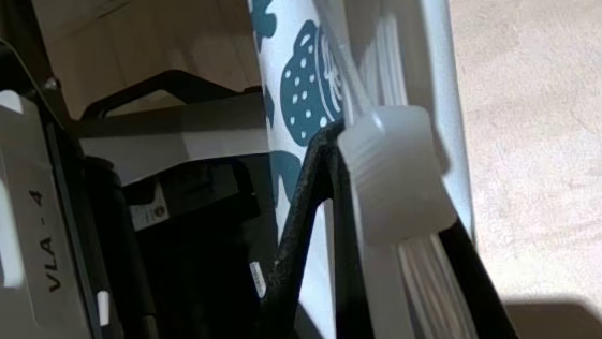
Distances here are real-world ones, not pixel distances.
Distance (the point at (226, 40), the point at (70, 293)) = 82.4 centimeters
the point at (70, 293) observed depth = 39.5 centimeters
measured depth of the point at (308, 114) = 12.9 centimeters
the point at (583, 215) ↔ the point at (601, 118) distance = 3.4 centimeters
camera distance difference the point at (226, 40) vs the point at (575, 130) = 92.9 centimeters
